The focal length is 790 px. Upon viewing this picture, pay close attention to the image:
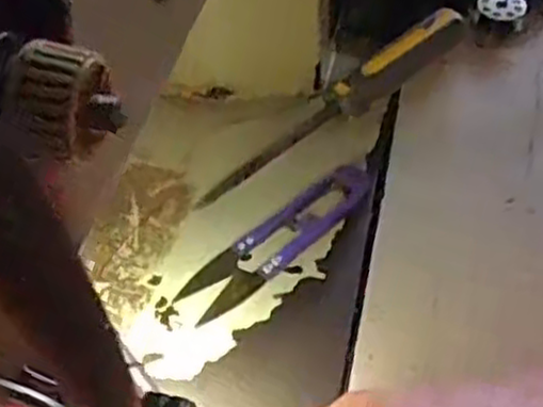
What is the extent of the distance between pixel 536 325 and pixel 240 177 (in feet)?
0.473

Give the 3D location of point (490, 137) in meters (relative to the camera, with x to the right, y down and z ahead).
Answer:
(0.102, -0.031, 0.377)

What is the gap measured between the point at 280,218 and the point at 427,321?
0.255 ft

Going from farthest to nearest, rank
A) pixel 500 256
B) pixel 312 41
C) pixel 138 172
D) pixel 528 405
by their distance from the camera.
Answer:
pixel 312 41 > pixel 138 172 > pixel 500 256 > pixel 528 405

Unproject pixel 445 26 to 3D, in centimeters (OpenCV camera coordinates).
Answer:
(8.8, -9.0, 40.7)

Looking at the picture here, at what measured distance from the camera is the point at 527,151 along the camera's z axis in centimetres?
37.3

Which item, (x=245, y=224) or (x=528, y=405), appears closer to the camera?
(x=528, y=405)

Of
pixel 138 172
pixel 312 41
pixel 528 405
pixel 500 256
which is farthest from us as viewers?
pixel 312 41

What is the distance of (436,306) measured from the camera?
1.047 ft

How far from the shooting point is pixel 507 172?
0.367 m

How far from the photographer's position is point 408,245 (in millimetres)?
341

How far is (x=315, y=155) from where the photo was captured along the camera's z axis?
37.5cm

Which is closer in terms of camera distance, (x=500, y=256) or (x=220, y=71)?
(x=500, y=256)

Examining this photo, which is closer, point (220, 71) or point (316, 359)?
point (316, 359)

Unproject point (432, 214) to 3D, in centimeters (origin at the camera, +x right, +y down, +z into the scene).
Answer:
(7.1, 0.5, 35.4)

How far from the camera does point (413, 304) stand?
1.050 ft

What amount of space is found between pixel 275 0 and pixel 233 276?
15.0 cm

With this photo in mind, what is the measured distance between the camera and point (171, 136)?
15.29 inches

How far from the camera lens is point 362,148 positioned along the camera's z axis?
0.376m

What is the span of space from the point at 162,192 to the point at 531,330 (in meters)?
0.168

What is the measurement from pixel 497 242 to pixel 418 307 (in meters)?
0.051

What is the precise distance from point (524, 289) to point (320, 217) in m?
0.089

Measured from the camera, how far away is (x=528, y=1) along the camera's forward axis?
432mm
